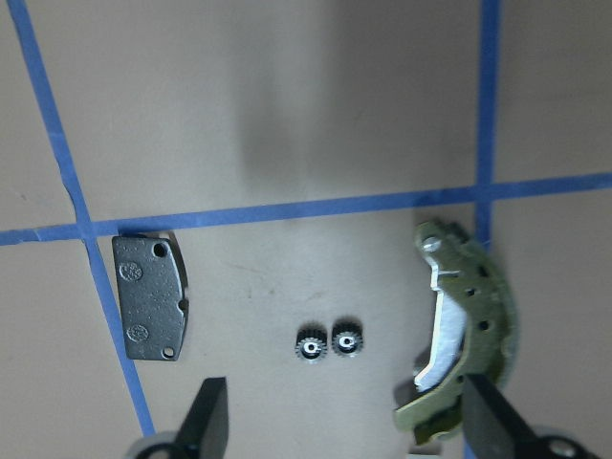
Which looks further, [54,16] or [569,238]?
[569,238]

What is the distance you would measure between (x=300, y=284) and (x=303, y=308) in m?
0.017

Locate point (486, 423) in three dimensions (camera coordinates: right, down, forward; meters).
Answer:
(0.051, 0.055, 0.128)

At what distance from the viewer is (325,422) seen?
0.321 metres

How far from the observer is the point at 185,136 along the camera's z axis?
0.809 feet

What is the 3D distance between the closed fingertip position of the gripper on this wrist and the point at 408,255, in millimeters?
127

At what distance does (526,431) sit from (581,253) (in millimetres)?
192

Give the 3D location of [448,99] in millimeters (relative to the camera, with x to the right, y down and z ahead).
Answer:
(74, -70, 235)

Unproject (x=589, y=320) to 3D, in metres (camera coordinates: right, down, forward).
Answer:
(0.181, 0.058, 0.284)

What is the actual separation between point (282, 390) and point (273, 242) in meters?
0.114

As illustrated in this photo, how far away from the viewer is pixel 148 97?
0.239 metres

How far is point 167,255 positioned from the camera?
0.866 ft

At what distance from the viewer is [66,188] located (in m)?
0.259

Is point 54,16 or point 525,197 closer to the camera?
point 54,16

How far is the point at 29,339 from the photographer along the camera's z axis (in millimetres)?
300

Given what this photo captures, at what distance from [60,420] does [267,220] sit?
0.225 m

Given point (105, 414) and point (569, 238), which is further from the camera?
point (105, 414)

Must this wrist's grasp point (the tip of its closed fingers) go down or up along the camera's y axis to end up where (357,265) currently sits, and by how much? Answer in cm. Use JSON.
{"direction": "up", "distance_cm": 3.6}

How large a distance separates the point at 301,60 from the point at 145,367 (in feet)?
0.742

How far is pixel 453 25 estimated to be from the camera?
0.221 metres

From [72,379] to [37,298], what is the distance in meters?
0.066

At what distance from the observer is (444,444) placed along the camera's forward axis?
1.072 feet

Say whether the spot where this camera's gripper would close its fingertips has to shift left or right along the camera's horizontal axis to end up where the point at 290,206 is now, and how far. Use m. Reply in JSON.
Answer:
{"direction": "left", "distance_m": 0.023}

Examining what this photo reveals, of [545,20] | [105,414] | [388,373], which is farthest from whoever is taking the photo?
[105,414]

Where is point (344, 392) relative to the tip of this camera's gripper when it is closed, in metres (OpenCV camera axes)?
(0.013, 0.056, 0.151)

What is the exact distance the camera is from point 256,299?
28.5 centimetres

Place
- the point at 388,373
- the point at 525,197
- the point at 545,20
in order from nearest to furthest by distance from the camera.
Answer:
the point at 545,20 < the point at 525,197 < the point at 388,373
